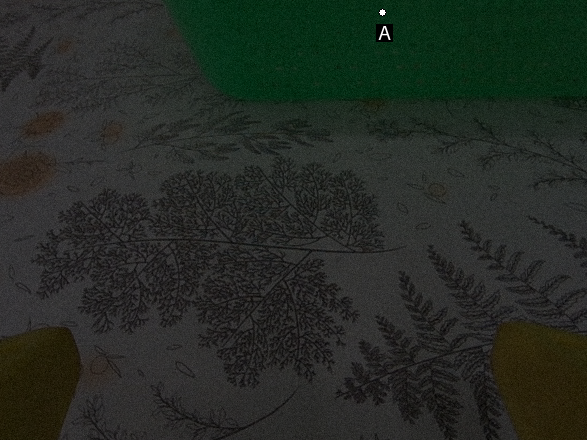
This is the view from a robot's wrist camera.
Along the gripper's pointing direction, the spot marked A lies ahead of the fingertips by 109 mm.
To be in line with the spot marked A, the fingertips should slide 41 mm to the right.
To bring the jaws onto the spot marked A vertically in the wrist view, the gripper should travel 65 mm up.
